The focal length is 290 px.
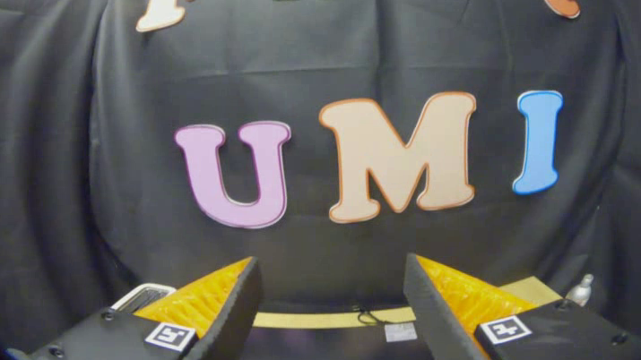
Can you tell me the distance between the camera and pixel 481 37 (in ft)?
1.754

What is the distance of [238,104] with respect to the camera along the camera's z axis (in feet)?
2.029

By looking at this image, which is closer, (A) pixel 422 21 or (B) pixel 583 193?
(A) pixel 422 21

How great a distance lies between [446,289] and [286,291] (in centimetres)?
71.3

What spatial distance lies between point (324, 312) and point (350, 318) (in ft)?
0.254

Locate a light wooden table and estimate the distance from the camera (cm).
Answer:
[313, 321], 70.3 cm

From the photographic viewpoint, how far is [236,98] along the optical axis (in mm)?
616

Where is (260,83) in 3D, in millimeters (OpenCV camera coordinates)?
(-135, -239, 603)

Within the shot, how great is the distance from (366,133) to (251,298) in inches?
20.46

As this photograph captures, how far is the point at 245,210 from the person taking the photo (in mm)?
679

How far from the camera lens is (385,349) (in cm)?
37.6

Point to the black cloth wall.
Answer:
(25, 170)

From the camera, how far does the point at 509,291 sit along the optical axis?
2.191 ft

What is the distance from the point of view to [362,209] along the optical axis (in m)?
0.649

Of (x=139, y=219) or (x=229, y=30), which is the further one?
(x=139, y=219)

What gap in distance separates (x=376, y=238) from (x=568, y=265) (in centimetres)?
72.5

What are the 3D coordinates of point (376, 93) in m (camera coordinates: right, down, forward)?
(0.117, -0.208, 0.586)

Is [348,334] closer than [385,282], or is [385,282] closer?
[348,334]

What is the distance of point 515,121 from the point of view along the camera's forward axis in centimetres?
58.0
